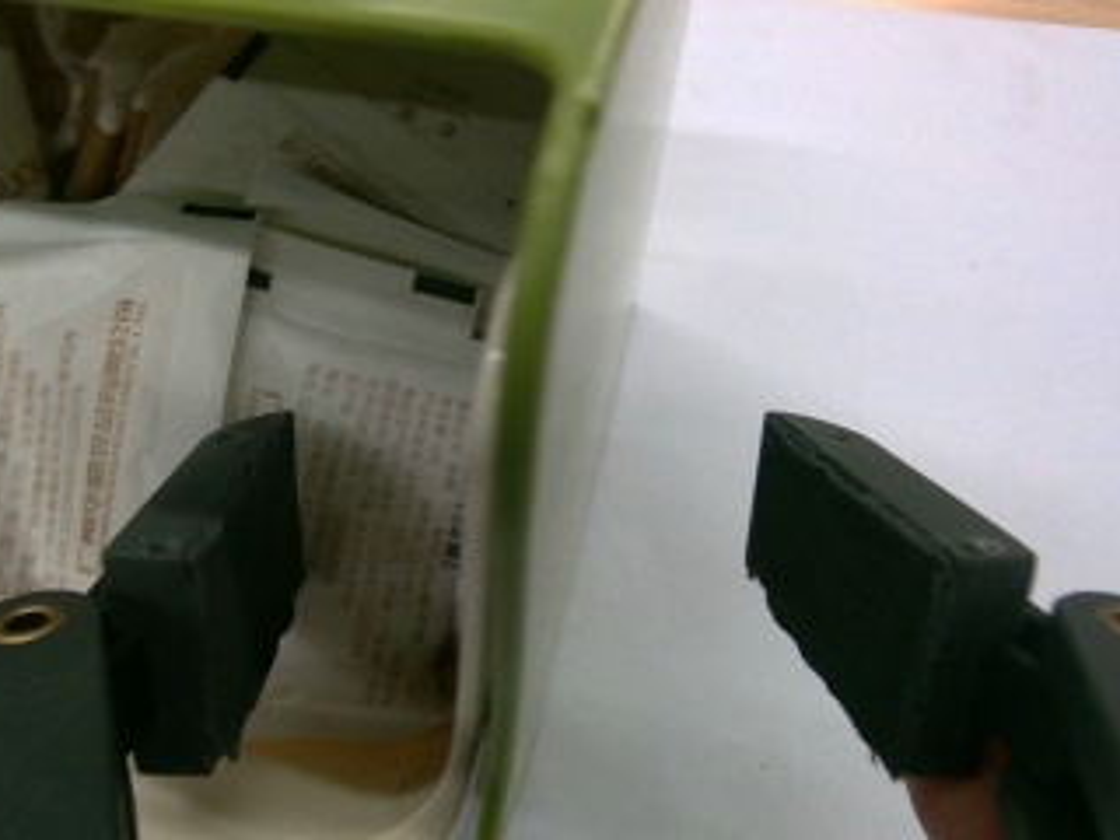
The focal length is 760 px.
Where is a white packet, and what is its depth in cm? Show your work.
Position in the image: (358, 355)
Endpoints: (325, 738), (363, 260)
Span in the image = √((363 − 325)² + (738 − 260)²) = 480 px
Actual span ≈ 6.7 cm
Depth = focal length × actual span / span in the image = 760 × 6.7 / 480 = 10.6 cm
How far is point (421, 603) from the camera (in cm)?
10.6
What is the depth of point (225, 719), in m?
0.068
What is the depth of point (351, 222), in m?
0.116
